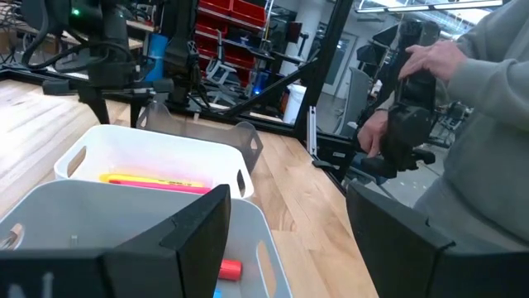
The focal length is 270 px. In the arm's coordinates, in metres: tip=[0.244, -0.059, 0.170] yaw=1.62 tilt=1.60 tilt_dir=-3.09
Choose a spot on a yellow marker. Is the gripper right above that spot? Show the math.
Yellow marker: at (192, 185)
Where the gripper would land: below the image
Offset right in the image ≈ -0.082 m
Offset up in the image ≈ 0.275 m
Image right, in the arm's axes = (cos(yaw), sin(yaw)) = (cos(1.62), sin(1.62)) = (-0.049, 0.999)
Image up, in the arm's axes = (-sin(yaw), cos(yaw)) = (-0.999, -0.049)
Move = offset right × image right + offset up × image up = -0.082 × (-0.049, 0.999) + 0.275 × (-0.999, -0.049) = (-0.271, -0.095) m
Goal = tip + move = (0.244, -0.059) + (-0.271, -0.095) = (-0.027, -0.154) m
Distance to move = √((-0.271)² + (-0.095)²) = 0.287 m
Lined up (within 0.02 m)? 0.287 ≥ 0.02, so no
